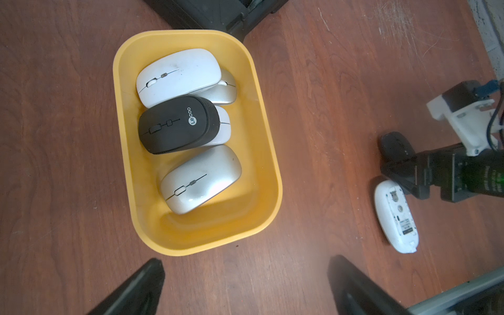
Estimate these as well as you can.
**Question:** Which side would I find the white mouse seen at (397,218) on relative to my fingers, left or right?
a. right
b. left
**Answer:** a

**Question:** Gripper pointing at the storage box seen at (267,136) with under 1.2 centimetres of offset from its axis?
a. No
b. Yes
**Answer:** a

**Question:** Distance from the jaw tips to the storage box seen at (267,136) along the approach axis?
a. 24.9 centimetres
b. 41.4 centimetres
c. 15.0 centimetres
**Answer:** c

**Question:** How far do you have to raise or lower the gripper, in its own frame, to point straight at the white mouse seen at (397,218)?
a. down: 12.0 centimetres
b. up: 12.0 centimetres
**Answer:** a

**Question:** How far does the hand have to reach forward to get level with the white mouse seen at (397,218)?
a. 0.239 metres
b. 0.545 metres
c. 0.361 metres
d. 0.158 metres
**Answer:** d

